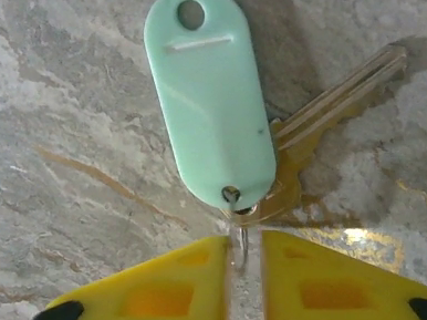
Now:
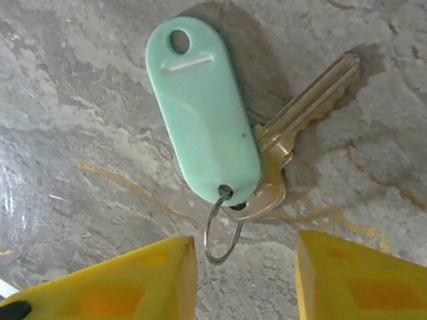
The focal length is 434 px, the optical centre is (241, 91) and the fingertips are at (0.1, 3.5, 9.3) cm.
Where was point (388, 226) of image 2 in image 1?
[407, 234]
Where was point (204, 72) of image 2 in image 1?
[218, 54]
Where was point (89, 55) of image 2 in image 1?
[66, 22]
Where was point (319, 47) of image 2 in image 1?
[360, 35]
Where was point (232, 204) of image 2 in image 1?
[239, 208]
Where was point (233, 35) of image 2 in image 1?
[259, 13]
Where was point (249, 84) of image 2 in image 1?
[270, 72]
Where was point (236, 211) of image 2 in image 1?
[241, 215]
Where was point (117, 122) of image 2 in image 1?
[98, 105]
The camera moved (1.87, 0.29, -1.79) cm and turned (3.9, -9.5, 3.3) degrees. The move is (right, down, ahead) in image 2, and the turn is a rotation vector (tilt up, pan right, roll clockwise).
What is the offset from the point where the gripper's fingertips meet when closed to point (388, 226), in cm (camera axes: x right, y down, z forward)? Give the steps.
In image 1: (407, 234)
Lens distortion: small
With the camera's turn undone = (407, 234) rotated by (-3.9, 9.5, -3.3) degrees = (512, 268)
Parallax in x = 512 - 388 = 124 px
Pixels from centre = 512 - 241 = 271 px
Depth = (focal length * move right - pixels from centre * move ahead) / parallax = (434 * 1.87 - 271 * (-1.79)) / 124 = (811.58 - (-485.09)) / 124 = 1296.67 / 124 = 10.5 cm
Right of the camera = (x - centre x) * depth / focal length = (388 - 241) * 10.5 / 434 = 3.6 cm
Down from the camera = (y - centre y) * depth / focal length = (226 - 91) * 10.5 / 434 = 3.3 cm
Offset = (right, down, depth) - fingertips = (3.6, 3.3, 10.5) - (0.1, 3.5, 9.3) = (3.5, -0.2, 1.2) cm
Between the fingers? maybe
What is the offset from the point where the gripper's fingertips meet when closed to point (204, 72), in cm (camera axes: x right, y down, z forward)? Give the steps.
In image 1: (218, 54)
Lens distortion: small
With the camera's turn undone = (218, 54) rotated by (-3.9, 9.5, -3.3) degrees = (289, 83)
Parallax in x = 289 - 204 = 85 px
Pixels from centre = 289 - 241 = 48 px
Depth = (focal length * move right - pixels from centre * move ahead) / parallax = (434 * 1.87 - 48 * (-1.79)) / 85 = (811.58 - (-85.92)) / 85 = 897.5 / 85 = 10.6 cm
Right of the camera = (x - centre x) * depth / focal length = (204 - 241) * 10.6 / 434 = -0.9 cm
Down from the camera = (y - centre y) * depth / focal length = (72 - 91) * 10.6 / 434 = -0.5 cm
Offset = (right, down, depth) - fingertips = (-0.9, -0.5, 10.6) - (0.1, 3.5, 9.3) = (-1.0, -4.0, 1.3) cm
Between the fingers? no
